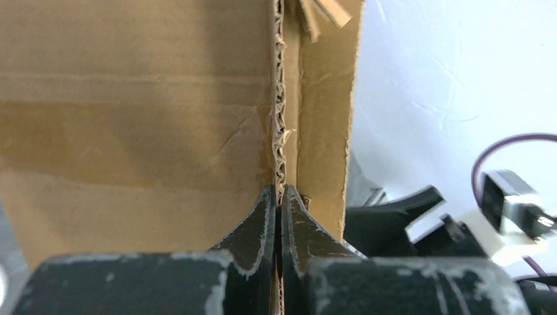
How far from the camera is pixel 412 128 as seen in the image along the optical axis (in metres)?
0.67

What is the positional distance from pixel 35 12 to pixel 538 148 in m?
0.69

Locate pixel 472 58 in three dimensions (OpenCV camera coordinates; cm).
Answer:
(33.0, -16.9, 54.9)

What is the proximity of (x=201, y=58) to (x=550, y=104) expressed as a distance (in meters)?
0.60

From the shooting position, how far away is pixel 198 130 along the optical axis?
162 millimetres

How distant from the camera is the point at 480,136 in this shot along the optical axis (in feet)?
1.97

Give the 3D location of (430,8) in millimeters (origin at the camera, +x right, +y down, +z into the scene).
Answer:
(260, -254, 550)

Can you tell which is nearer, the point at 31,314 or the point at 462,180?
the point at 31,314

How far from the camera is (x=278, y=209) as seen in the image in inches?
4.62

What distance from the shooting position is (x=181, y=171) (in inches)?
6.82

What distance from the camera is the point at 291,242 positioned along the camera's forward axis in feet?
0.28

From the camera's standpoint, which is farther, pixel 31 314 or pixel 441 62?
pixel 441 62

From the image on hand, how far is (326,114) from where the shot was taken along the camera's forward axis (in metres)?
0.21

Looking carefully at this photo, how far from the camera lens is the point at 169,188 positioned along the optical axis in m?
0.18

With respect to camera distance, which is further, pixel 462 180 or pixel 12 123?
pixel 462 180

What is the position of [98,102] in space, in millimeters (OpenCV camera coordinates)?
(-90, -28, 165)

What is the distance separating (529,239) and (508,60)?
0.39 meters

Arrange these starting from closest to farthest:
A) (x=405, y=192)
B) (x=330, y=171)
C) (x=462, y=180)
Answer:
(x=330, y=171) → (x=462, y=180) → (x=405, y=192)

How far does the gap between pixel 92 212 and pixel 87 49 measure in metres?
0.09

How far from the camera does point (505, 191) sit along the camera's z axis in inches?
9.84

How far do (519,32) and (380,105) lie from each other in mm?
261

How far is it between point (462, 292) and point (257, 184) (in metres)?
0.14

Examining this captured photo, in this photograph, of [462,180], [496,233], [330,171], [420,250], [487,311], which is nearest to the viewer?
[487,311]
